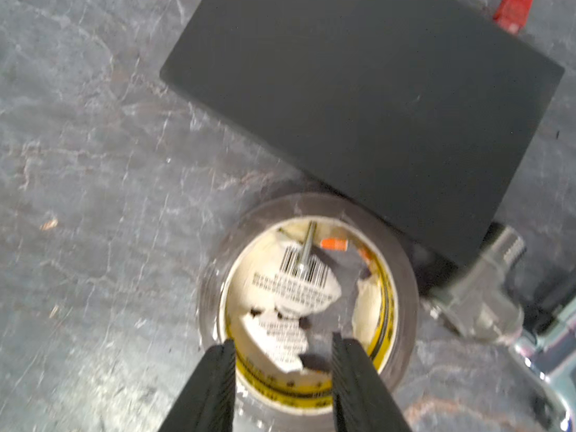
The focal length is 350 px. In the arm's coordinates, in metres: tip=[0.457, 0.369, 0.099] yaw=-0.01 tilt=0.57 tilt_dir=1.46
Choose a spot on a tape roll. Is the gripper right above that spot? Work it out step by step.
Tape roll: at (255, 297)
Going straight down, the gripper lands at: (275, 302)
Error right in the picture ≈ -0.009 m
Error up in the picture ≈ 0.002 m
Picture right, in the arm's axes = (cos(yaw), sin(yaw)) = (cos(-0.01), sin(-0.01)) = (1.000, -0.010)
Picture up, in the arm's axes = (-sin(yaw), cos(yaw)) = (0.010, 1.000)
Move = error right × picture right + error up × picture up = -0.009 × (1.000, -0.010) + 0.002 × (0.010, 1.000) = (-0.009, 0.002) m
Goal = tip + move = (0.457, 0.369) + (-0.009, 0.002) = (0.448, 0.371) m
Distance to move = √((-0.009)² + 0.002²) = 0.009 m
Lined up (within 0.02 m)? 0.009 < 0.02, so yes
